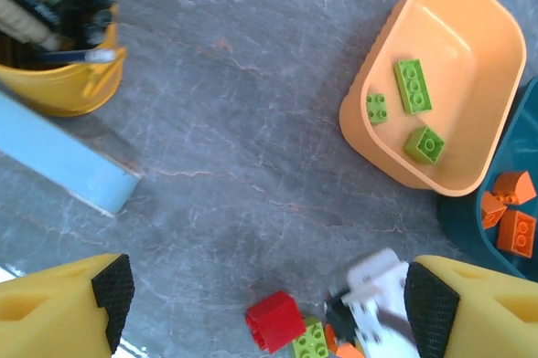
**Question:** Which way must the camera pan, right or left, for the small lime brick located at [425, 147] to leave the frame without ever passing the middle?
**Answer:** left

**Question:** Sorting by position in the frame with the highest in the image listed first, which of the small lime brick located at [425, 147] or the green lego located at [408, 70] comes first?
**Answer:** the green lego

